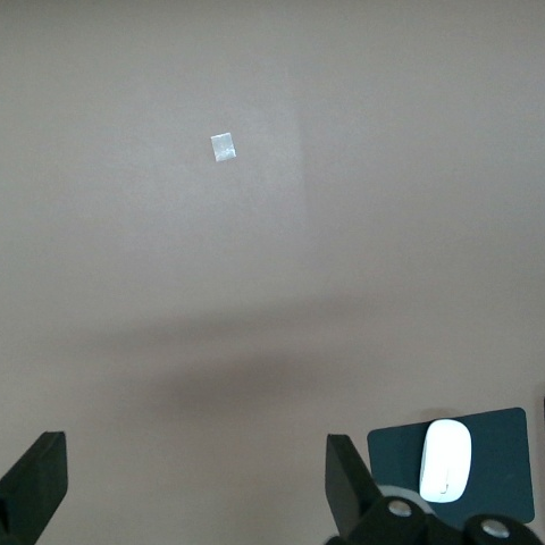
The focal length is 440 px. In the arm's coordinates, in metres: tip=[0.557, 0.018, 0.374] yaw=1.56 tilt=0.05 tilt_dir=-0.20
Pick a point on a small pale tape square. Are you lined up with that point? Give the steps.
Small pale tape square: pixel (223, 142)
Spot straight below the gripper: (219, 284)
Offset right in the image ≈ 0.008 m
Offset up in the image ≈ 0.169 m
Image right, in the arm's axes = (cos(yaw), sin(yaw)) = (cos(1.56), sin(1.56)) = (0.011, 1.000)
Image up, in the arm's axes = (-sin(yaw), cos(yaw)) = (-1.000, 0.011)
Move = offset right × image right + offset up × image up = 0.008 × (0.011, 1.000) + 0.169 × (-1.000, 0.011) = (-0.169, 0.010) m
Goal = tip + move = (0.557, 0.018) + (-0.169, 0.010) = (0.388, 0.028) m
Length of the move = √((-0.169)² + 0.010²) = 0.169 m
Lined up (within 0.02 m)? 0.169 ≥ 0.02, so no
